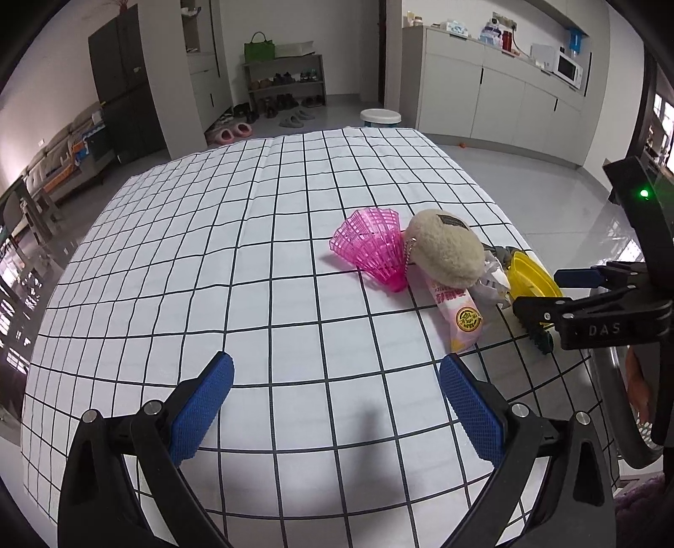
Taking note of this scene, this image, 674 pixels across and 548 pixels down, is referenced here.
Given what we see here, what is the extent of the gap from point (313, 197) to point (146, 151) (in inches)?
111.03

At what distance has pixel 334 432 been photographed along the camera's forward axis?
5.68 inches

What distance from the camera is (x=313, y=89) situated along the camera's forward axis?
219.5 cm

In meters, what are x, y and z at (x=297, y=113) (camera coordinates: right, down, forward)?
(-0.339, -1.446, 1.862)

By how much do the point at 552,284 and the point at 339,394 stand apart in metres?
0.225

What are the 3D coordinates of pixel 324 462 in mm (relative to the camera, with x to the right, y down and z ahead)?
(-8, 111, 132)

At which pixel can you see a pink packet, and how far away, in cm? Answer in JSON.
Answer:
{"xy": [457, 311], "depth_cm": 17.5}

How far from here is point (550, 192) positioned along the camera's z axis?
1.197m

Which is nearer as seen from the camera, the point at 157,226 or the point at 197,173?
the point at 157,226

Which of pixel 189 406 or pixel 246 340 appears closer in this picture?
pixel 189 406

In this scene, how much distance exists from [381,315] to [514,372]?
0.119 meters

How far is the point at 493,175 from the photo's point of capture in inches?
49.00

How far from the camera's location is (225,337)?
0.617 ft

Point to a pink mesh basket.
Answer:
[373,248]

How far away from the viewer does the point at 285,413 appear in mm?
152

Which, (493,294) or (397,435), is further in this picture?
(493,294)

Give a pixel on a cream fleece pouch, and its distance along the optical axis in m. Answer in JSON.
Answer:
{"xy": [447, 248], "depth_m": 0.165}

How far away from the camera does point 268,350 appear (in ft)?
0.596

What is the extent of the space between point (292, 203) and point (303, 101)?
2.706 m

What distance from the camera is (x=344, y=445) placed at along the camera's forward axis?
0.138m
